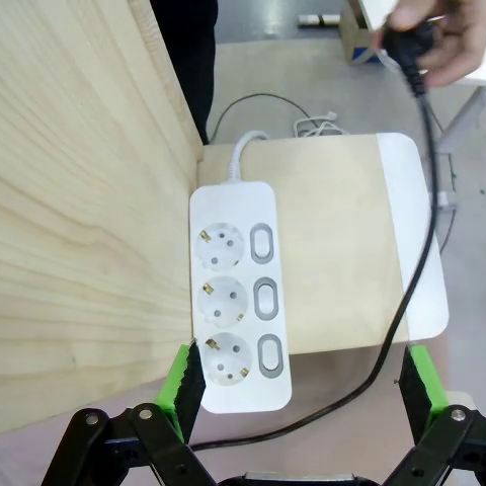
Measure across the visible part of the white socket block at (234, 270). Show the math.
Real size ~ 17.5 cm
Endpoints: (227, 184), (247, 411)
Apparent size = sqrt((247 - 227)**2 + (411 - 184)**2) = 228 px
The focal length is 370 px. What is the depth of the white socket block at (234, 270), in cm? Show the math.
Distance from the camera = focal length * real size / apparent size = 370 * 17.5 / 228 = 28.4 cm
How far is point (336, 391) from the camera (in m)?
0.34
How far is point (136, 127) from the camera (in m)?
0.17
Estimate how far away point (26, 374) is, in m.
0.07
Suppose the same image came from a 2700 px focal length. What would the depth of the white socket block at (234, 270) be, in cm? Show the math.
Distance from the camera = focal length * real size / apparent size = 2700 * 17.5 / 228 = 207.2 cm
